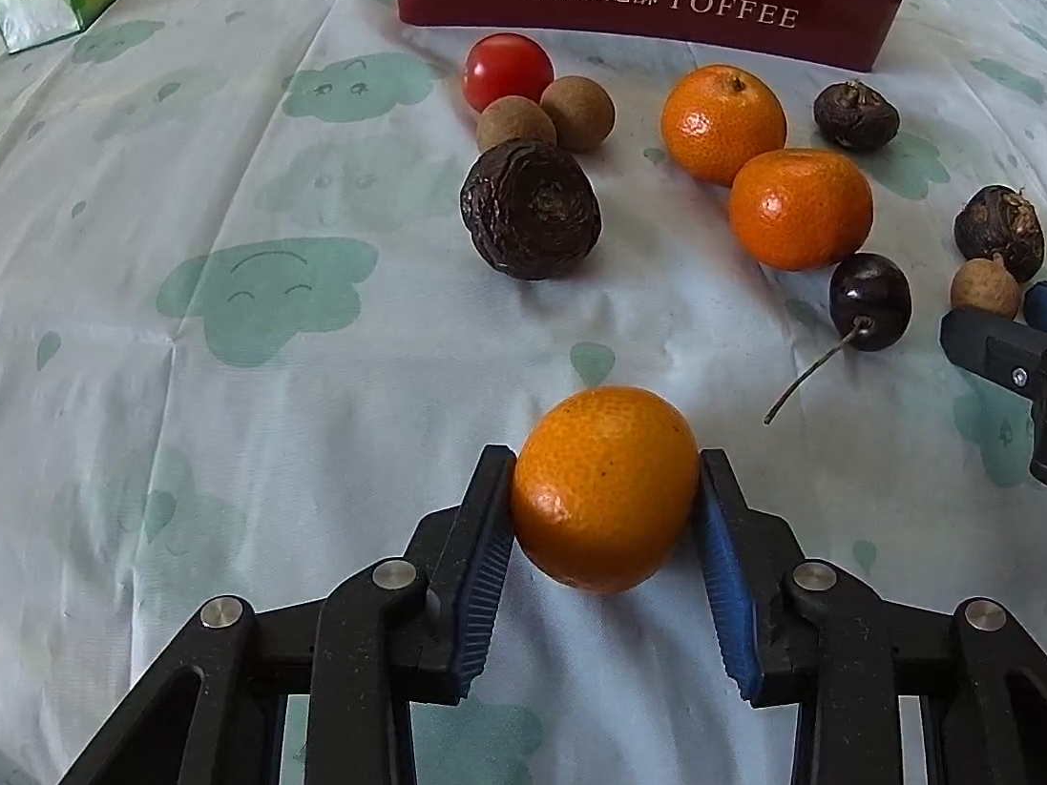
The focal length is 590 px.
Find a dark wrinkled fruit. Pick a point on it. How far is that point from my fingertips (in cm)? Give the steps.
Where the fingertips would meet: at (601, 463), depth ≈ 13.1 cm
Dark wrinkled fruit: at (527, 200), depth ≈ 14.4 cm
Forward = object depth - fingertip depth = 14.4 - 13.1 = 1.3 cm
Right of the fingertips ≈ -1.9 cm
Down from the fingertips ≈ -6.2 cm
Distance = √(forward² + right² + down²) = √(1.3² + (-1.9)² + (-6.2)²) = 6.6 cm
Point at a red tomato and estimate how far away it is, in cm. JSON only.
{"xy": [505, 63], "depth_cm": 17.8}
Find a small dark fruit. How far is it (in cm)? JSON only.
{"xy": [849, 111], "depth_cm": 20.3}
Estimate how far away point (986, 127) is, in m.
0.25
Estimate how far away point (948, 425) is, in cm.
14.8
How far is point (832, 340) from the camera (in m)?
0.16
